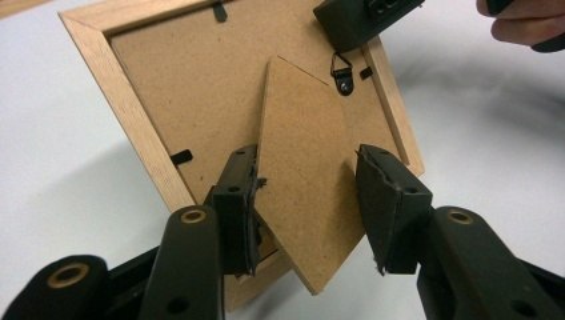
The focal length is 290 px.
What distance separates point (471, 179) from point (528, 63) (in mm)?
154

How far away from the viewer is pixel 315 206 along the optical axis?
81 millimetres

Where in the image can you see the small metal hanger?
[343, 74]

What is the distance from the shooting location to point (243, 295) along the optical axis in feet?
0.346

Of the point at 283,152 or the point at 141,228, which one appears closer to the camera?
the point at 283,152

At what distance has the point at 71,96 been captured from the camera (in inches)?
8.42

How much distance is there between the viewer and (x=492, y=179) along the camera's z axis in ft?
0.584

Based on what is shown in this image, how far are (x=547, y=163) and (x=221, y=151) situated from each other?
0.210 meters

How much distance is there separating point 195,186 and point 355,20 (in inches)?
3.70

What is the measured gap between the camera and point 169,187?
9.5 cm

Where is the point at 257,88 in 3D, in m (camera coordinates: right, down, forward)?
(-0.010, -0.028, 0.111)

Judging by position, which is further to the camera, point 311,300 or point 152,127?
point 311,300

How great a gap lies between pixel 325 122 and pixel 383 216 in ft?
0.144

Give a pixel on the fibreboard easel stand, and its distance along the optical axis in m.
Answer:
[303, 167], 0.087 m

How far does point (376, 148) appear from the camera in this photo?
91 mm

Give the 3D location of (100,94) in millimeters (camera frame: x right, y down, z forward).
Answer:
(-137, -50, 216)

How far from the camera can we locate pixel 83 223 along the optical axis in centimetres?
15.6

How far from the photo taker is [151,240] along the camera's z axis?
15.1 cm

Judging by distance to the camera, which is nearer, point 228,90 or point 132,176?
point 228,90
